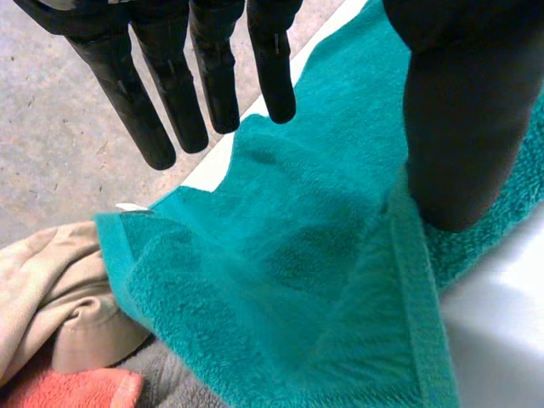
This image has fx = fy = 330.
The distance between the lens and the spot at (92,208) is 57 cm.
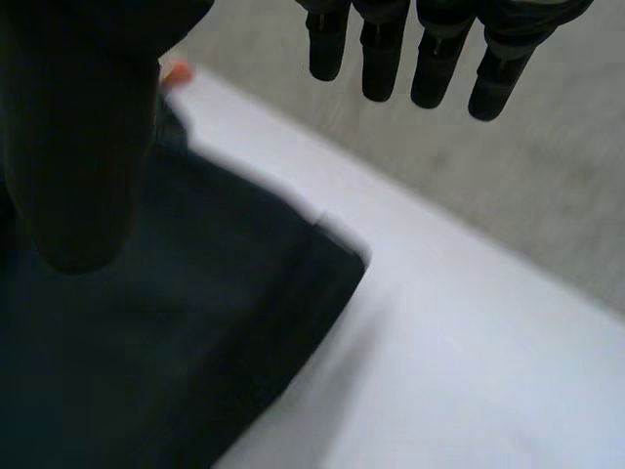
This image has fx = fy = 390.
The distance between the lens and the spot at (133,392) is 22 cm.
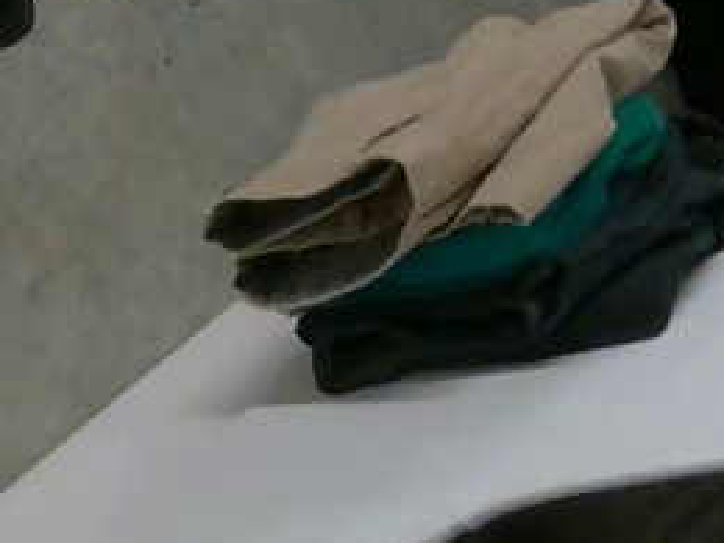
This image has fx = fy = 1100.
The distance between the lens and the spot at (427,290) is 60 cm.
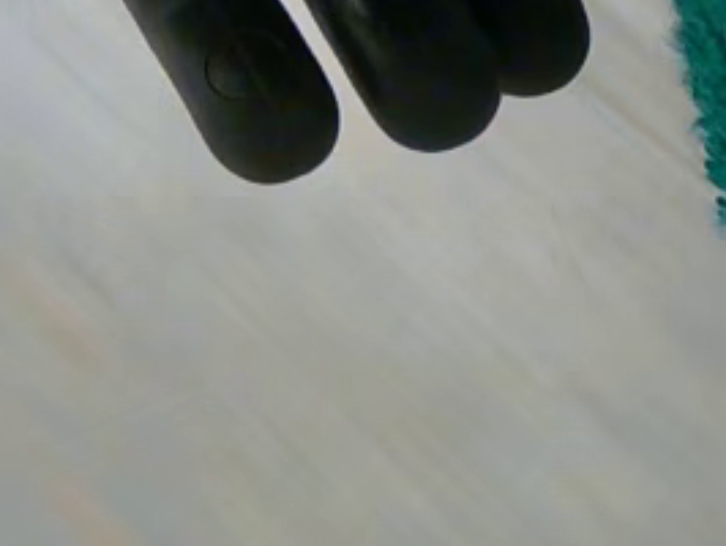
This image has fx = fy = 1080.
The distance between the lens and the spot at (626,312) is 53 cm.
